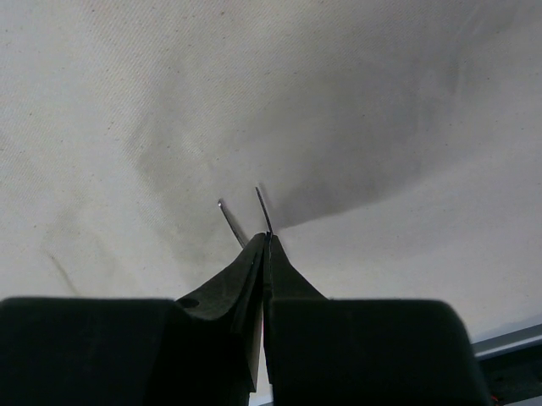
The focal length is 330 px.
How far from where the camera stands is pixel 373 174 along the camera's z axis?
5.72 inches

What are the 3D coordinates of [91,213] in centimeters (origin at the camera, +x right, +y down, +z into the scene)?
(-8.2, 0.5, 14.4)

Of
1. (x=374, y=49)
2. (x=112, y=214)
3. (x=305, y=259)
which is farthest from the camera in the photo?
(x=305, y=259)

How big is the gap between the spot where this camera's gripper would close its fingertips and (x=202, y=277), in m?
0.046

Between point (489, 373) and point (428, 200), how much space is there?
0.186 m

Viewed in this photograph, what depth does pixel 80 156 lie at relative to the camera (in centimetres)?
12.9

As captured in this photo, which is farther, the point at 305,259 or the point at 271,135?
the point at 305,259

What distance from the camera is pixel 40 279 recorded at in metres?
0.164

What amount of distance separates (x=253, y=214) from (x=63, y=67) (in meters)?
0.089

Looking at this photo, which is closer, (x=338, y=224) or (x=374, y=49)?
(x=374, y=49)

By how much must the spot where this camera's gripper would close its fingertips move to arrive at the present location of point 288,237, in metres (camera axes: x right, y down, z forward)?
(0.010, -0.001, 0.013)

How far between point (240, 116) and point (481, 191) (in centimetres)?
11.8

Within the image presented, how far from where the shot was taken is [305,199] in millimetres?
150

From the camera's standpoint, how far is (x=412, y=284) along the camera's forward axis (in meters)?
0.192

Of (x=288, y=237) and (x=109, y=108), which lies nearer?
(x=109, y=108)

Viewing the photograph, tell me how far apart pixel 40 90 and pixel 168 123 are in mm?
43

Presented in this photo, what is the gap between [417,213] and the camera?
0.526 ft

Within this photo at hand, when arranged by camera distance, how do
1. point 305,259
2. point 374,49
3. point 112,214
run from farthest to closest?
point 305,259, point 112,214, point 374,49

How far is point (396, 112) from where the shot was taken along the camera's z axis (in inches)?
5.08

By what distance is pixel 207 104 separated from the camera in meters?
0.121

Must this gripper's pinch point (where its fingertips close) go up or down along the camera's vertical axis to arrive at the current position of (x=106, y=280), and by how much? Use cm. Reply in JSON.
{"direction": "down", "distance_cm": 2.2}

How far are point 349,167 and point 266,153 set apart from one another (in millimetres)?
36

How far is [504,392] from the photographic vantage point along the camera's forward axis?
0.272 metres

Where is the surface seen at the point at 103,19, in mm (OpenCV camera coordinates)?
(-54, -57, 103)

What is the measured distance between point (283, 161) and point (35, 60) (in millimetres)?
92

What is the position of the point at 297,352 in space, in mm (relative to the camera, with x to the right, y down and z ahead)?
(2, 14, 31)

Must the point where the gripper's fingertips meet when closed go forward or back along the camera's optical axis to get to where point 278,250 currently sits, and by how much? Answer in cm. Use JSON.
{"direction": "back", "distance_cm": 2.6}
